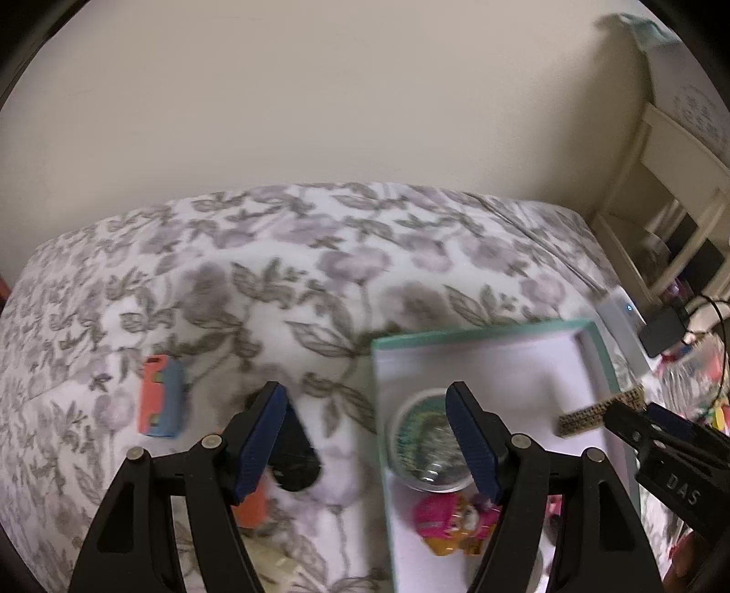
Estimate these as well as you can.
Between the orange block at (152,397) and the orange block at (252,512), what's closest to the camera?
The orange block at (252,512)
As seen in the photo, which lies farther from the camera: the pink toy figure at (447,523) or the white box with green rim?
The white box with green rim
